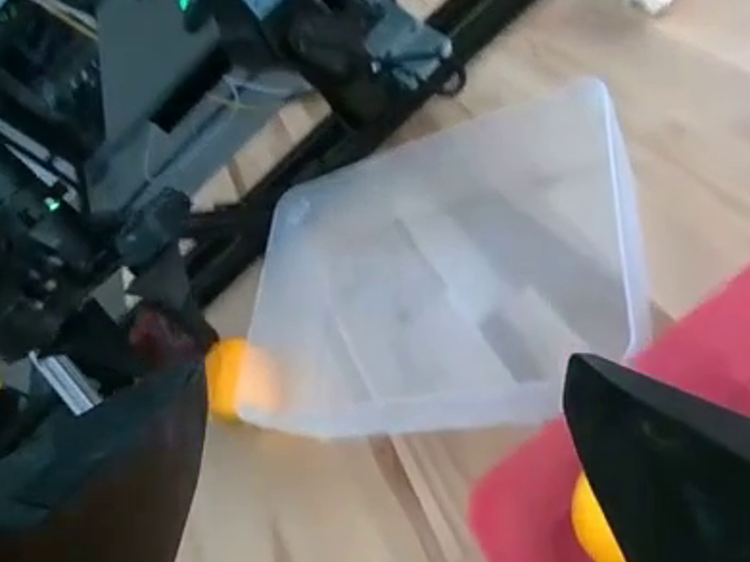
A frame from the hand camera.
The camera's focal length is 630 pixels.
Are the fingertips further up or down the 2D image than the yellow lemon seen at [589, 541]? Up
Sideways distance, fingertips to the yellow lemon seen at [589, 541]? 9.6cm to the right
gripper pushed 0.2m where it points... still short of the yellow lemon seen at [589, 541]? No
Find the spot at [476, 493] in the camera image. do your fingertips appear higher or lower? Higher
